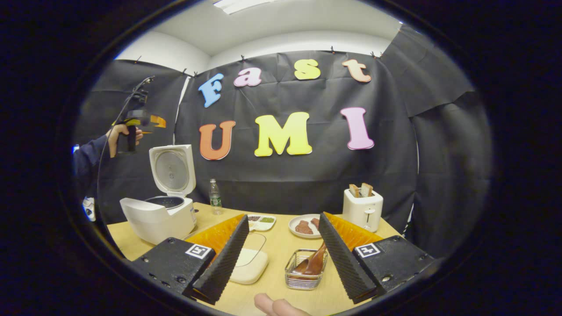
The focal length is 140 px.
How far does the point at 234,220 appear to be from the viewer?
0.126 m

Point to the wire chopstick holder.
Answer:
[306,274]

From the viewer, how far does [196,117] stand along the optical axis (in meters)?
0.960

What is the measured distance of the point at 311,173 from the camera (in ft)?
2.632

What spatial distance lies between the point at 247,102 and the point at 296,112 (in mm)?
371

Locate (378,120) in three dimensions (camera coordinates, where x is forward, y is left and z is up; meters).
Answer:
(0.700, -0.609, 0.296)

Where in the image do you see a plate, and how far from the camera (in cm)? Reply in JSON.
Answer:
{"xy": [304, 225], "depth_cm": 54.6}

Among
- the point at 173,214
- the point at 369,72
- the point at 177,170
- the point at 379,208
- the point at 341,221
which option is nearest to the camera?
the point at 341,221

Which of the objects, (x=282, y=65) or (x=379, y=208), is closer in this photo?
(x=379, y=208)

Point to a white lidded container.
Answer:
[250, 263]

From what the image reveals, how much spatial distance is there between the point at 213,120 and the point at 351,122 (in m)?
0.965

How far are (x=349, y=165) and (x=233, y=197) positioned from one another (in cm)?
78.3

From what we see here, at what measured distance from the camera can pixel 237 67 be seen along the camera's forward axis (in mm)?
940

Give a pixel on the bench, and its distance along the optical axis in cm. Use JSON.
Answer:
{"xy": [281, 245], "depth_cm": 41.7}

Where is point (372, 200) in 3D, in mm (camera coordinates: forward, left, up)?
(385, -308, -152)

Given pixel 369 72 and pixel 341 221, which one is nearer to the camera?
pixel 341 221

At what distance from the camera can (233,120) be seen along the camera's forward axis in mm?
907

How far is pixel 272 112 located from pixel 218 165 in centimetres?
56.1

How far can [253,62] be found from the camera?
0.925 m

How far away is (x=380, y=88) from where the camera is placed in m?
0.688

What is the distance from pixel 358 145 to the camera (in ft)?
2.413
